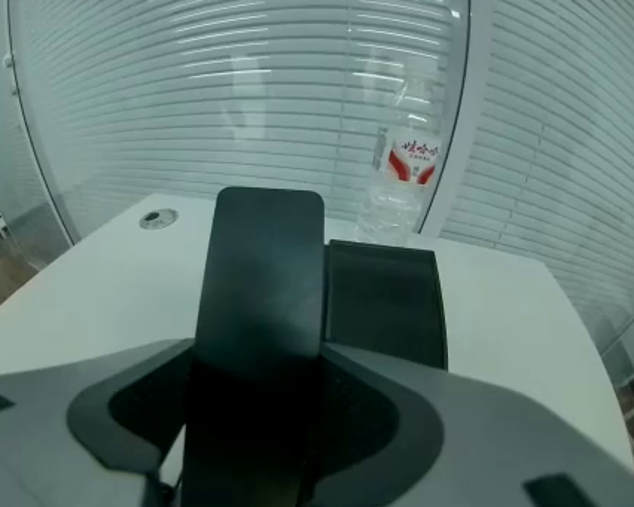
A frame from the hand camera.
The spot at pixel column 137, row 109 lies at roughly 29.8 cm from the camera.
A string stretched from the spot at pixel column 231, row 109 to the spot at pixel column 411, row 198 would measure 30.7 cm.
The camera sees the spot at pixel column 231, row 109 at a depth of 31.1 cm.
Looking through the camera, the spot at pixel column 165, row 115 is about 31.1 cm away.
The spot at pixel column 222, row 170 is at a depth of 37.8 cm.
